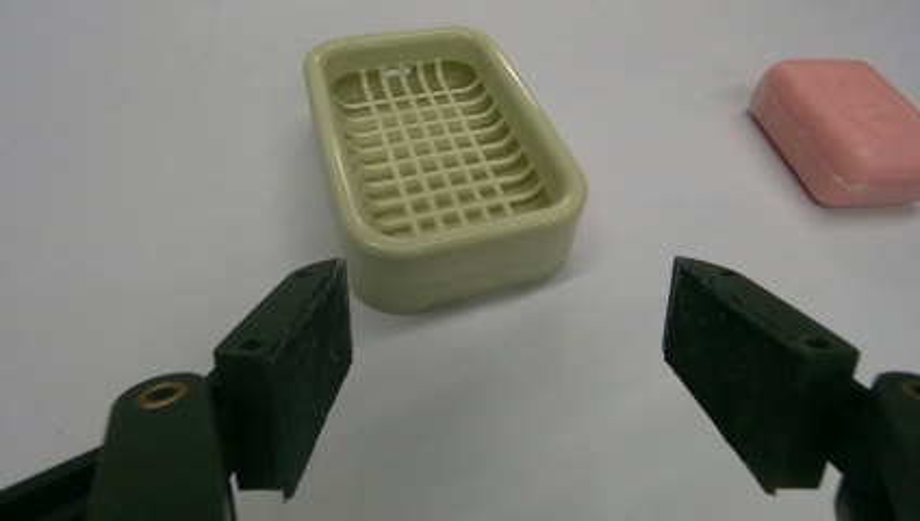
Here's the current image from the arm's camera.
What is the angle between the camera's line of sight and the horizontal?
54 degrees

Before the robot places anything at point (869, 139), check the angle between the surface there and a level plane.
6 degrees

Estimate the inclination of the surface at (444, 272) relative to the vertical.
6 degrees

